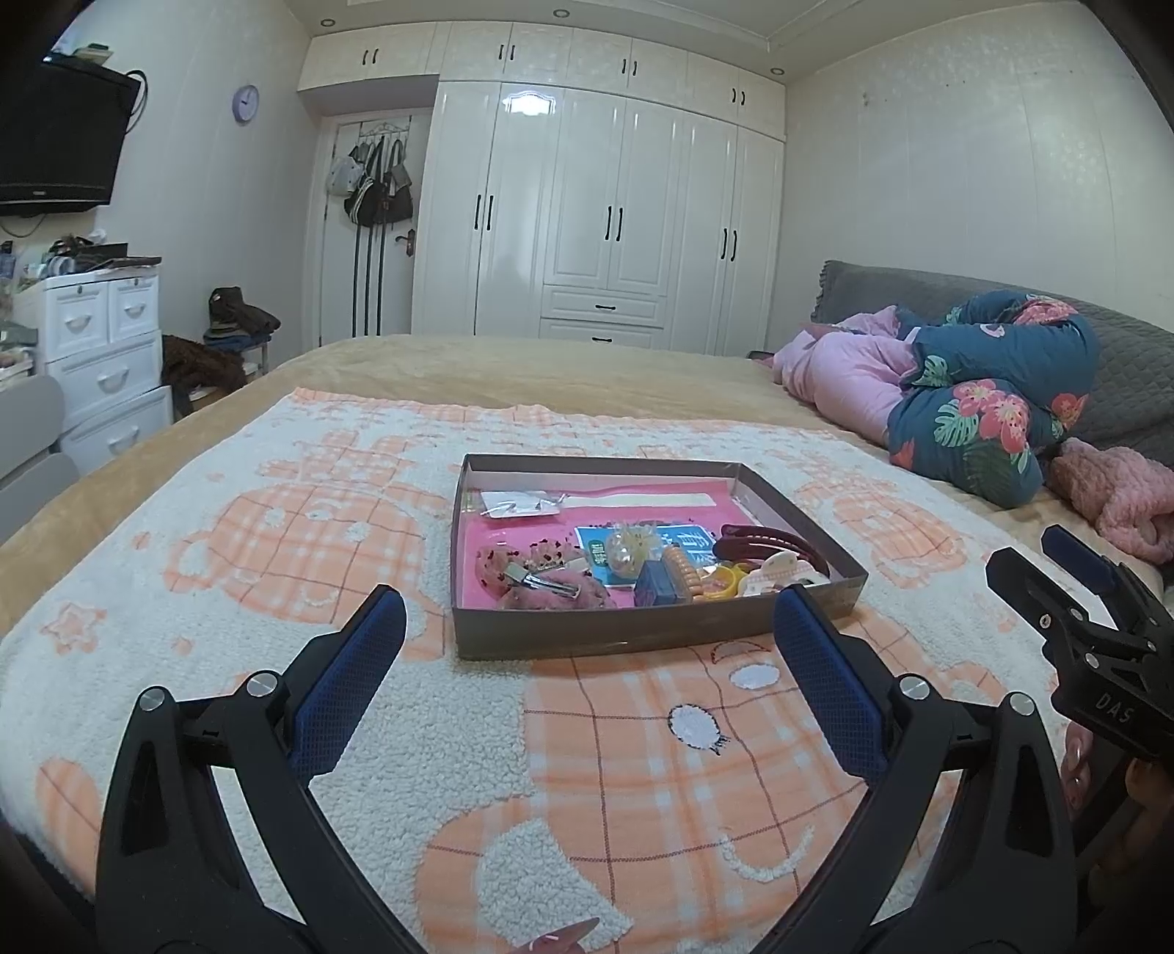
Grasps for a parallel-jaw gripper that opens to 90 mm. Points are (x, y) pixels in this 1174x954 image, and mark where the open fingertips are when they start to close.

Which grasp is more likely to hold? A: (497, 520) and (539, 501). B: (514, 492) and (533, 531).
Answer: B

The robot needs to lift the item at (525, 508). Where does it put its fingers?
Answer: [[471, 513], [562, 502]]

